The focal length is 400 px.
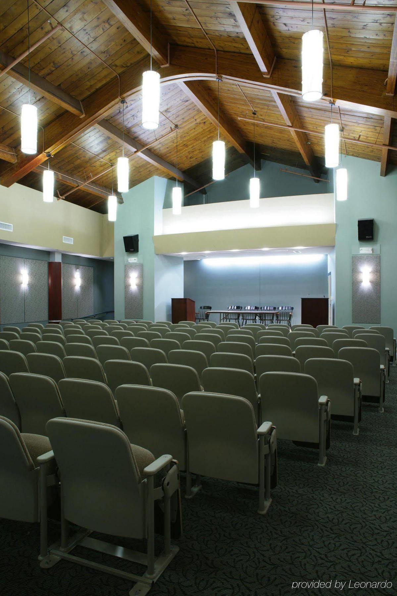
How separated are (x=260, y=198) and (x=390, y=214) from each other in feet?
16.3

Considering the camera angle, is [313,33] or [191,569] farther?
[313,33]

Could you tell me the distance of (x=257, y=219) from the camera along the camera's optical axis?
1240 cm

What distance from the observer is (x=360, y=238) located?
35.1 ft

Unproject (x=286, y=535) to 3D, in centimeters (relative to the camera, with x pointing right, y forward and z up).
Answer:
(47, 213, -126)

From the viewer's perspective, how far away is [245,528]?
7.28 ft

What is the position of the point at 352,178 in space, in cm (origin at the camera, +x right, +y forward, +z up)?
(417, 1088, 325)

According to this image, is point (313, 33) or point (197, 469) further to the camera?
point (313, 33)

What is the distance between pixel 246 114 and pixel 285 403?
927 centimetres

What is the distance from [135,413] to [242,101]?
29.4 feet

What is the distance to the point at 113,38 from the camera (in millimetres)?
7594

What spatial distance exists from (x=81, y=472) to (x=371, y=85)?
7034 mm

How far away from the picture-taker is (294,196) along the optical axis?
11.9 meters

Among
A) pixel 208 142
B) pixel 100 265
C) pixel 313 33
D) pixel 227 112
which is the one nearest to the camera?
pixel 313 33

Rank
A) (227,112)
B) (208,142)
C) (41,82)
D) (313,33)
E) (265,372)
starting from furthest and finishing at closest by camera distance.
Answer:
(208,142) → (227,112) → (41,82) → (313,33) → (265,372)

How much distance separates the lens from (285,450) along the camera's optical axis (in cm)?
342

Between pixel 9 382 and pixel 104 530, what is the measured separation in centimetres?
165

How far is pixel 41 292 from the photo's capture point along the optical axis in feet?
44.2

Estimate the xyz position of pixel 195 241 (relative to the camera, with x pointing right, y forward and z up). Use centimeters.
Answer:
(-9, 1278, 179)

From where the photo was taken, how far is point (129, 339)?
5.63 metres

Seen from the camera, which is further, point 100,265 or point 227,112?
point 100,265

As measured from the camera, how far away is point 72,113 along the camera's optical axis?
9.30 meters

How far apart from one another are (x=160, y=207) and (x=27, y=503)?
41.5 feet
